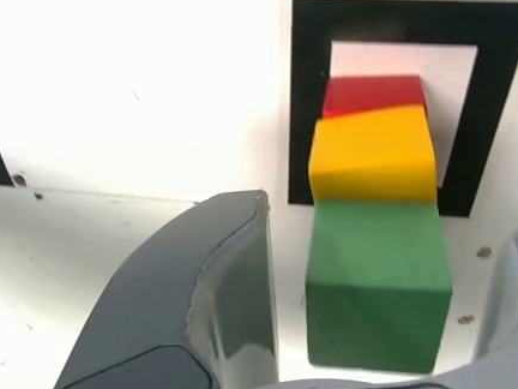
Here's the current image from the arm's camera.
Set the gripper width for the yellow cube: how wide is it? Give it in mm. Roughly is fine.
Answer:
~40mm
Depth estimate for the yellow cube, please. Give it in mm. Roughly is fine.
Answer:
~156mm
